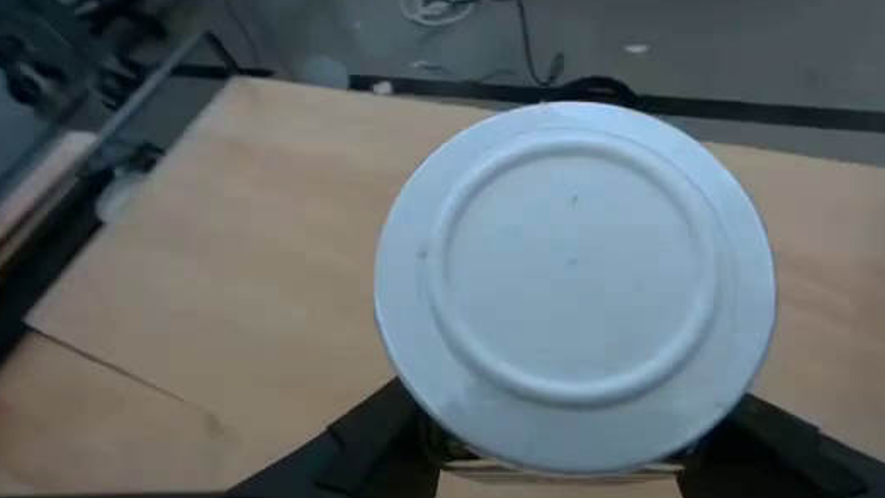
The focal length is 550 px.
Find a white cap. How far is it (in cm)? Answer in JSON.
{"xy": [576, 276], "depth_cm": 6.1}
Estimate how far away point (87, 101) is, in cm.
238.0
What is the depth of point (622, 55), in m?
1.68
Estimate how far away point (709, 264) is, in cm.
6.1
